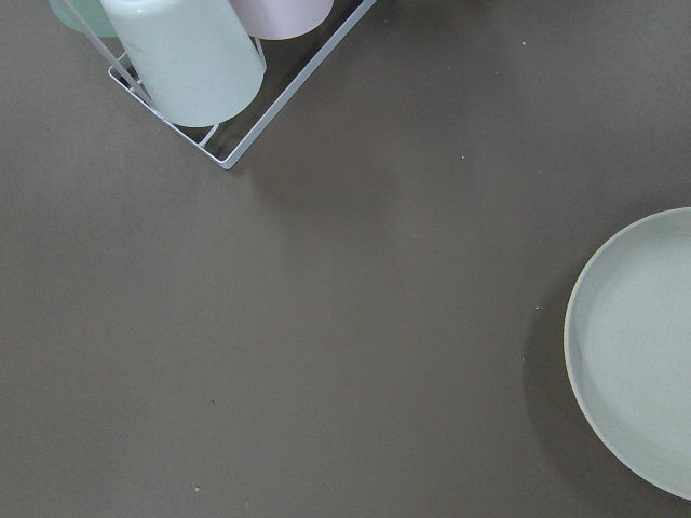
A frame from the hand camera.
> What's the distance from my viewpoint to the plate at (637, 356)? A rough figure will do. Answer in a sentence.
The camera is separated from the plate at (637, 356) by 356 mm.
> Tell me how far into the scene the surface at (149, 427) sits, measured from the camera. A rough figure will do. Answer in a sentence.
The surface at (149, 427) is at a depth of 369 mm.
> From this vantage point, how far off is the surface at (434, 364)? A rough figure will do. Answer in a sentence.
From the lens, the surface at (434, 364) is about 366 mm away.
> How far is the surface at (307, 73) from me, looking through this camera? A rough figure will do. Answer in a sentence.
From where the picture was taken, the surface at (307, 73) is about 409 mm away.
> Guess how far the surface at (301, 313) is from the lens. A rough figure will do. Answer in a sentence.
The surface at (301, 313) is at a depth of 378 mm.
> Give me the range from the camera to the surface at (274, 193). A rough figure will do. Answer in a sentence.
The depth of the surface at (274, 193) is 396 mm.
